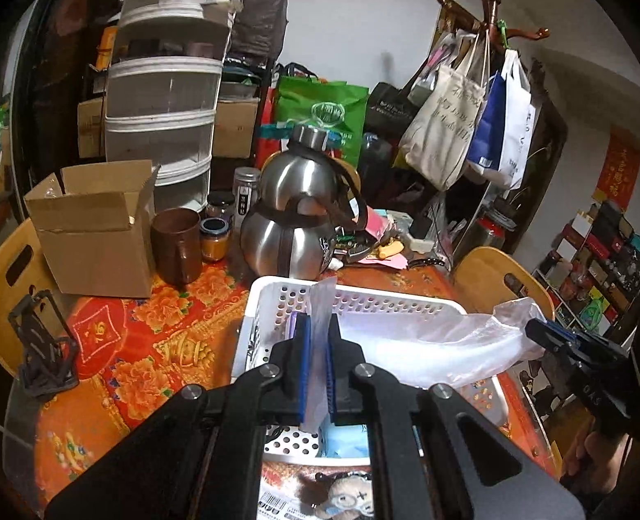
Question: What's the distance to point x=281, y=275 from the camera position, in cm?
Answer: Approximately 38.3 centimeters

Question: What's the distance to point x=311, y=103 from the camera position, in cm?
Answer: Approximately 84.1 centimeters

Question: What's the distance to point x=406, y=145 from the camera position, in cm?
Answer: Approximately 72.1 centimeters

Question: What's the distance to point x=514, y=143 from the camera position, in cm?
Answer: Approximately 55.2 centimeters

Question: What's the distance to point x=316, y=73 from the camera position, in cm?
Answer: Approximately 99.1 centimeters

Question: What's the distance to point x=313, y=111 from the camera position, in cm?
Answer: Approximately 84.9 centimeters

